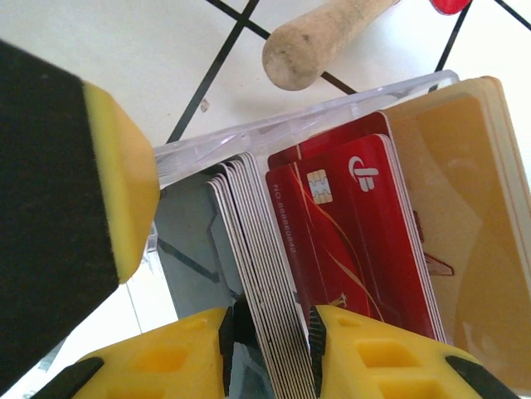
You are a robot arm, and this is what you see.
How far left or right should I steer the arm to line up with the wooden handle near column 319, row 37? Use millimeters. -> Right by 16 millimetres.
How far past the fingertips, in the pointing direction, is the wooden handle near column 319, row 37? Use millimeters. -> 54 millimetres.
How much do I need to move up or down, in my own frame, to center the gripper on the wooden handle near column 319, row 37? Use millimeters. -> Up by 73 millimetres.
